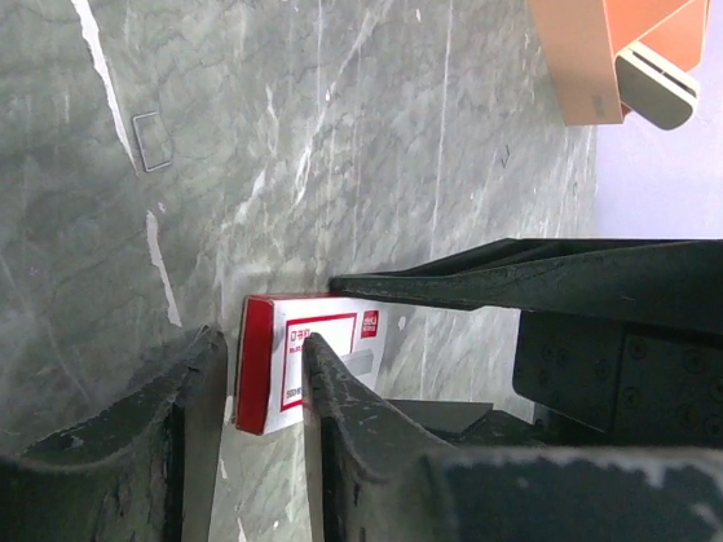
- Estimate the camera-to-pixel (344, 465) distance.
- 0.066 m
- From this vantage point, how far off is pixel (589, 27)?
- 0.383 m
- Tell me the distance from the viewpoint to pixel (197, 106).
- 0.137 m
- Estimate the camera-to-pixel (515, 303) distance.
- 0.170 m
